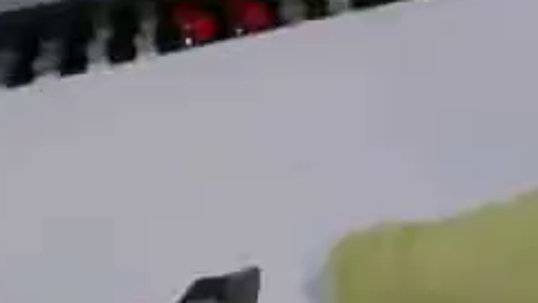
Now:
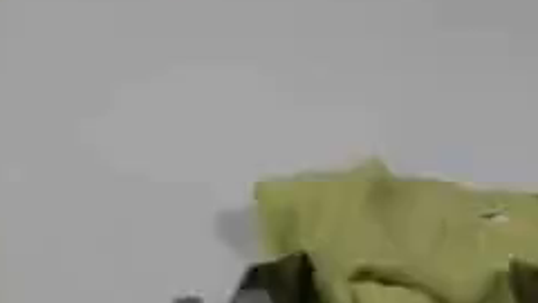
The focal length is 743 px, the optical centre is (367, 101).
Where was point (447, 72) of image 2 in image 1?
[518, 184]
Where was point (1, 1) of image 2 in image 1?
out of view
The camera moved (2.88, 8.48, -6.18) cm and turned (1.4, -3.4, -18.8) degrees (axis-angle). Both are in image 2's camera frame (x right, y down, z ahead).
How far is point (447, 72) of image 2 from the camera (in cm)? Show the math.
In image 1: (518, 184)
Lens distortion: small
With the camera's turn undone = (518, 184) rotated by (-1.4, 3.4, 18.8) degrees = (526, 256)
Shift in y = 256 - 72 = 184 px
Pixels from centre = 256 - 101 = 155 px
Depth = (focal length * move down - pixels from centre * move ahead) / shift = (743 * 8.48 - 155 * (-6.18)) / 184 = (6300.64 - (-957.9)) / 184 = 7258.54 / 184 = 39.4 cm
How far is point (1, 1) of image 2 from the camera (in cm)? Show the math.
In image 1: out of view, so can't triangulate
Depth by eye ≈ 39.1 cm
